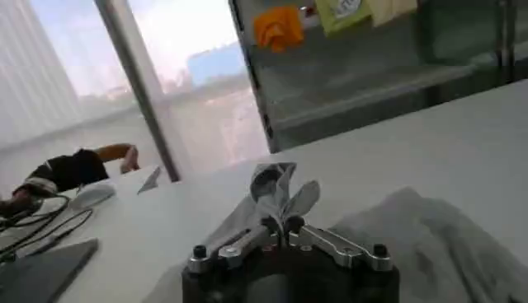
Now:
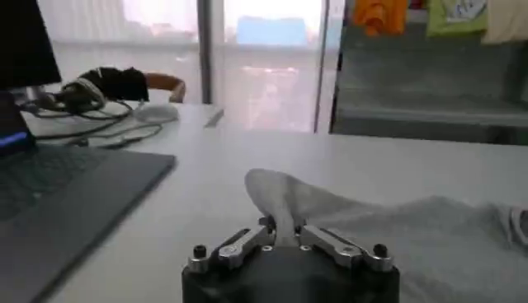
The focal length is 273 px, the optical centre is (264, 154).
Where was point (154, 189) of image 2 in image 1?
[72, 283]
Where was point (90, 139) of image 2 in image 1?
[18, 250]
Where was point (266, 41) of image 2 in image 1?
[199, 82]
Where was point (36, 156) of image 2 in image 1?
out of view
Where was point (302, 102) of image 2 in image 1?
[252, 125]
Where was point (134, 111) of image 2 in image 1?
[70, 201]
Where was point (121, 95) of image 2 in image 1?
[77, 180]
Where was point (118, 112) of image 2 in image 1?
[54, 208]
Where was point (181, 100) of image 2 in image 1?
[135, 165]
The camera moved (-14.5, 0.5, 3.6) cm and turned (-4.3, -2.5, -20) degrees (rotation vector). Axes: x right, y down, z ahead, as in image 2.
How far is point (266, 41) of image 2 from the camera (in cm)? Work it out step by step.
Same point in image 1: (199, 82)
Lens distortion: small
With the camera's turn undone = (199, 82) rotated by (4.3, 2.5, 20) degrees = (242, 44)
Parallax in x = 242 - 266 = -24 px
Pixels from centre = 242 - 264 = -22 px
Depth = (focal length * move right - pixels from centre * move ahead) / parallax = (273 * (-14.5) - (-22) * 3.6) / (-24) = (-3958.5 - (-79.2)) / (-24) = -3879.3 / (-24) = 161.6 cm
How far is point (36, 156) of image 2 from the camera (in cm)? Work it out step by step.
Same point in image 1: out of view, so can't triangulate
Depth by eye ~ 42.0 cm
